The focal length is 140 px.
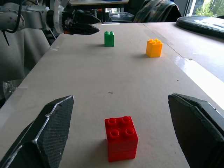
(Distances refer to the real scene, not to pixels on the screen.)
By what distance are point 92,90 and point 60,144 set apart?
0.599 ft

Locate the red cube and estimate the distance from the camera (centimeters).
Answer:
(121, 137), 13.8 centimeters

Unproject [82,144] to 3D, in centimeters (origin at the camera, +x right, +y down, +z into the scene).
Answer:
(-3.4, 7.4, 17.0)

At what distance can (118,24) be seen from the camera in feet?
2.237

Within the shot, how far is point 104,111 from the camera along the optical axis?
214mm

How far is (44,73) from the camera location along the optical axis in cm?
31.5

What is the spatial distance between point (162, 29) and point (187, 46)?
0.701ft

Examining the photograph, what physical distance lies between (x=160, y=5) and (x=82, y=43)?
0.810 meters

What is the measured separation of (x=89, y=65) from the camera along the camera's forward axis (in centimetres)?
34.0

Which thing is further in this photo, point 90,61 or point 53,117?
point 90,61

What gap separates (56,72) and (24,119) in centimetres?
13.8

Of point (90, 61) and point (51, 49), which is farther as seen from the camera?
point (51, 49)

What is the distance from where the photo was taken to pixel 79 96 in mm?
245

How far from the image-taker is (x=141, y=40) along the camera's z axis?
19.14 inches

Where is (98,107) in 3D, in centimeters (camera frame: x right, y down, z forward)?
(-1.8, 3.7, 22.1)

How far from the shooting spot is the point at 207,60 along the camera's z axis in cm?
34.8

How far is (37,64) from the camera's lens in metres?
0.352

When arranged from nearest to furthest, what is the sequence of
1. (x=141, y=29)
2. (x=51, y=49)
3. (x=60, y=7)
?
(x=60, y=7)
(x=51, y=49)
(x=141, y=29)
